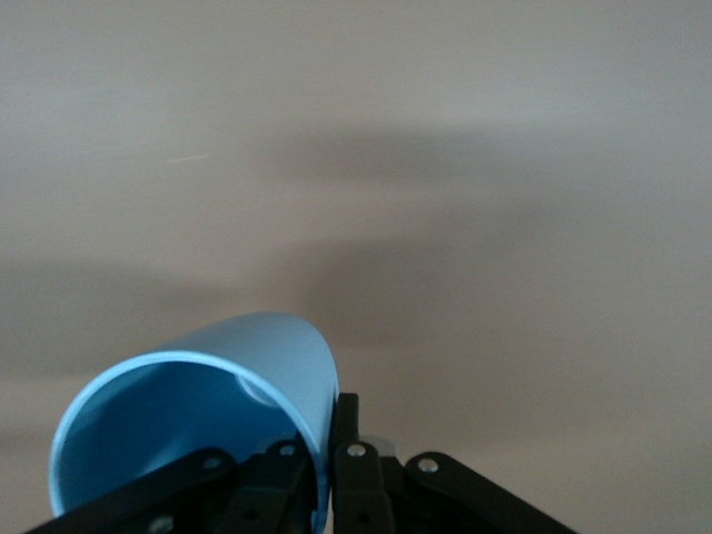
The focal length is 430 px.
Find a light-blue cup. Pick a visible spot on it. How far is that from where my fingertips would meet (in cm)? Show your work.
Where the fingertips would meet: at (332, 434), depth ≈ 16.4 cm
Light-blue cup: at (189, 389), depth ≈ 17.7 cm
Forward = object depth - fingertip depth = 17.7 - 16.4 = 1.3 cm
Right of the fingertips ≈ -6.0 cm
Down from the fingertips ≈ -1.4 cm
Straight-line distance = √(forward² + right² + down²) = √(1.3² + (-6.0)² + (-1.4)²) = 6.3 cm
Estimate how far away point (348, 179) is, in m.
0.285
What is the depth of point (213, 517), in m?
0.108
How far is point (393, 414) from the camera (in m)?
0.348
